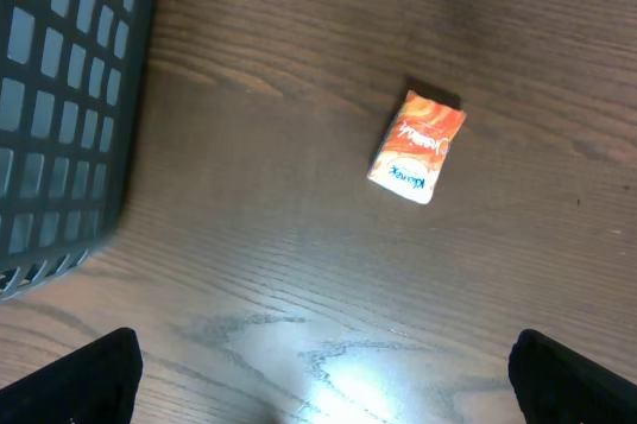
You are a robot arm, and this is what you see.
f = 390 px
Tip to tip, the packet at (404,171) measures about 2.9 inches.
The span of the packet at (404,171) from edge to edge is 1.8 inches.
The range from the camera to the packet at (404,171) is 11.4 inches.
